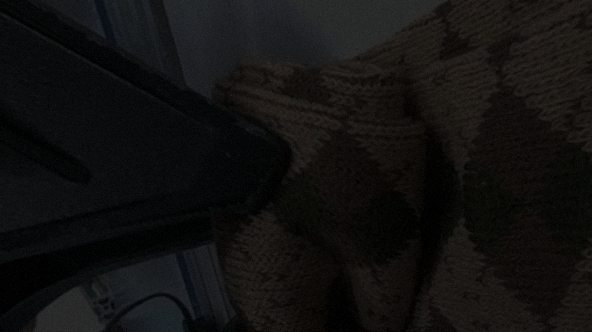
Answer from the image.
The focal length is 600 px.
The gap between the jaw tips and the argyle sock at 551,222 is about 7.9cm.
